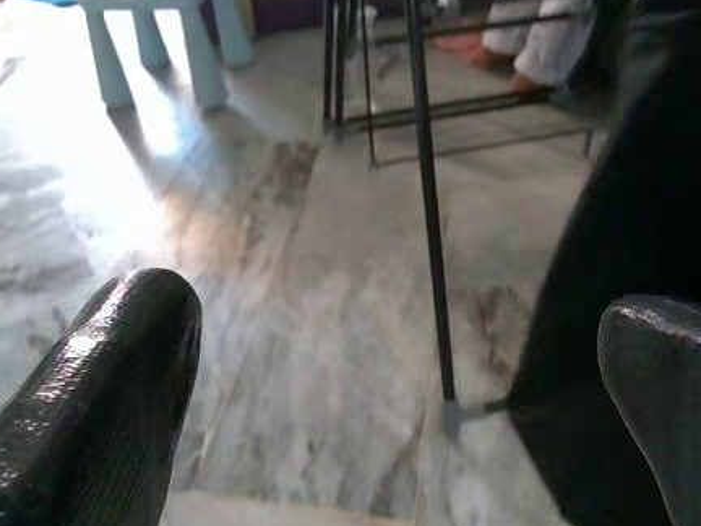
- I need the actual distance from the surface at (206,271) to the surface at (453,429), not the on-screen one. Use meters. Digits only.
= 0.536
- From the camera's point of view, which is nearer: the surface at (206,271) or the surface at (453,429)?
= surface at (453,429)
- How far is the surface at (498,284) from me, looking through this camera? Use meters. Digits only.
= 1.129
